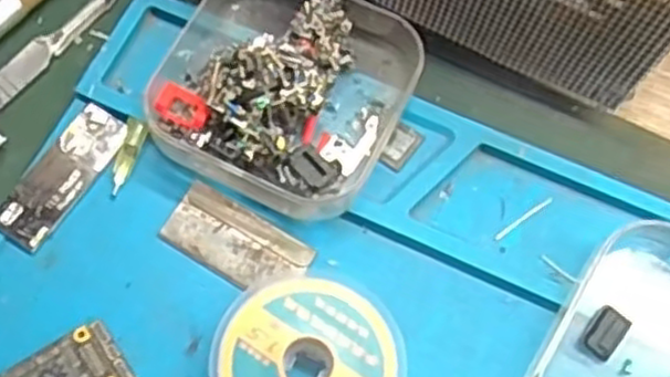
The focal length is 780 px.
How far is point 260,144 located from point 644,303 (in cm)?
10.6

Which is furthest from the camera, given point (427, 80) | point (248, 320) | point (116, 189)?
point (427, 80)

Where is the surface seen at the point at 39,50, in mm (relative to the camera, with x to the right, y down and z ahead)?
(-87, -40, 228)

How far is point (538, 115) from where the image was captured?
0.781 feet

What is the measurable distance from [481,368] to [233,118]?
90 millimetres

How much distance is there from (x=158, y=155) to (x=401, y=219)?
69 mm

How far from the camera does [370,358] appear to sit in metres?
0.186

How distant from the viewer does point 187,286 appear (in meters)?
0.202

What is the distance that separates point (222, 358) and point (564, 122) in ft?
0.406

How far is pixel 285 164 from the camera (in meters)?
0.210

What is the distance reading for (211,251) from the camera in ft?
0.677

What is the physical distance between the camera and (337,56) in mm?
218

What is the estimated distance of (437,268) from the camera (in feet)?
0.691

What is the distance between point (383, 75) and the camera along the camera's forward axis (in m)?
0.228

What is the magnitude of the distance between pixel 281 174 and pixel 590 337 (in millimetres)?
89

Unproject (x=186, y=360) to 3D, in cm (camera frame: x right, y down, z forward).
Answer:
(-3.8, 4.4, 19.4)

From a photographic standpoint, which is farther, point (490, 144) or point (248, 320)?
point (490, 144)

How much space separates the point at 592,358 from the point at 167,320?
108 mm

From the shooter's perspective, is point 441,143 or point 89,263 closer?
point 89,263

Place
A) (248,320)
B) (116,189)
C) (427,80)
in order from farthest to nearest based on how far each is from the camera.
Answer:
(427,80), (116,189), (248,320)

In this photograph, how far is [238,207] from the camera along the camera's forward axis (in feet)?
0.691

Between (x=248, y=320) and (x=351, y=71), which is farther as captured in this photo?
(x=351, y=71)

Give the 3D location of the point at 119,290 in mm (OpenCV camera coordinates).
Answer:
(-56, 27, 200)
